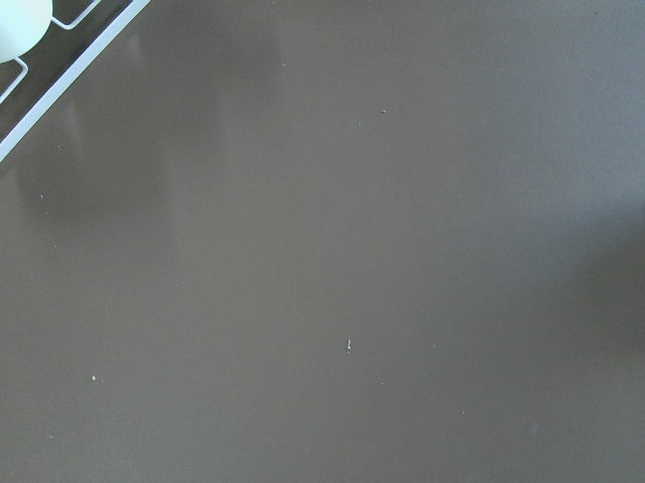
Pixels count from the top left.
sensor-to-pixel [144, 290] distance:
37.9 cm
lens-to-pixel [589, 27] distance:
38.6 cm
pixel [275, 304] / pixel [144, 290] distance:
10.6 cm
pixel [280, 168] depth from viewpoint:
38.2 cm
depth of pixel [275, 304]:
38.0 cm
